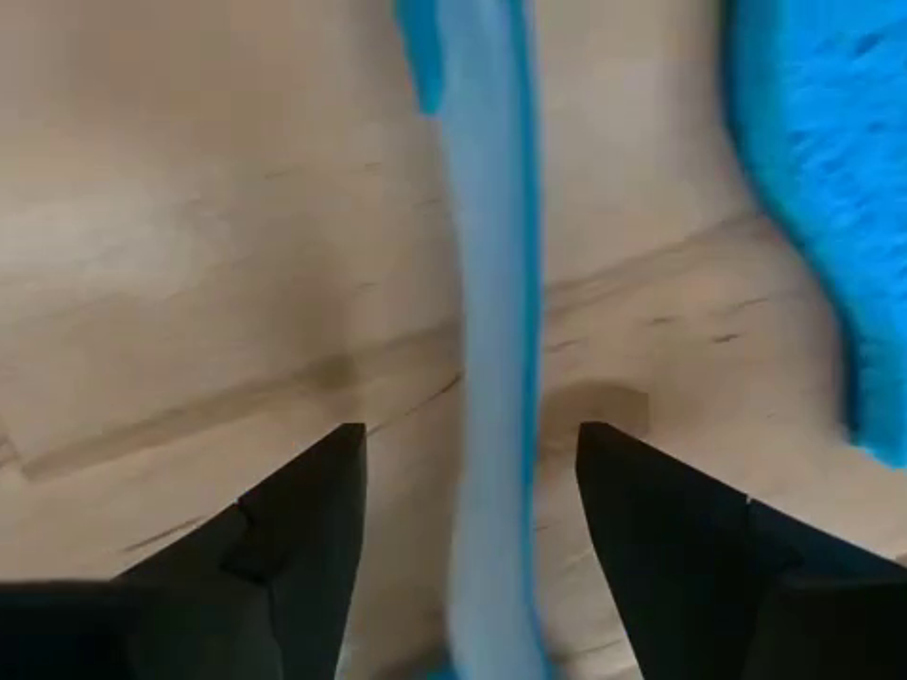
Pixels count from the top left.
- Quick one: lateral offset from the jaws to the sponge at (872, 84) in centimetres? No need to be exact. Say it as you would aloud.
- seven centimetres right
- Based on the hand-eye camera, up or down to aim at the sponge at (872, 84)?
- up
